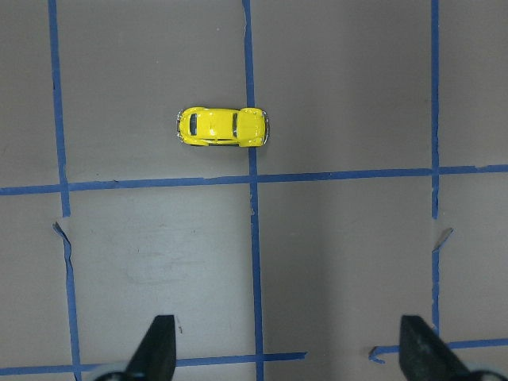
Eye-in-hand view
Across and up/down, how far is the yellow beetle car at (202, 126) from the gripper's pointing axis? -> left by 78 millimeters / up by 105 millimeters
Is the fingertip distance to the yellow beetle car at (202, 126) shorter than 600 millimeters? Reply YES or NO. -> YES
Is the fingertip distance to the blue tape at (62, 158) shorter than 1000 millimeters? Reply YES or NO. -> YES
